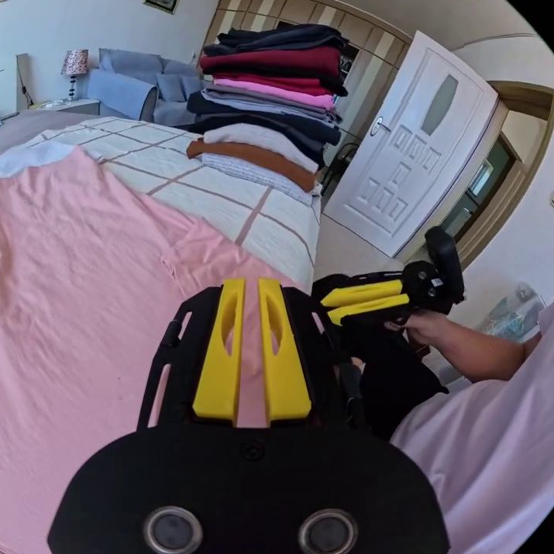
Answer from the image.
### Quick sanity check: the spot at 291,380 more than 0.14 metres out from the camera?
no

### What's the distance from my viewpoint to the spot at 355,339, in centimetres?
35.8 centimetres

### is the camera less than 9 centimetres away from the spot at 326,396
yes

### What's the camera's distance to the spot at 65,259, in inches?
7.0 inches

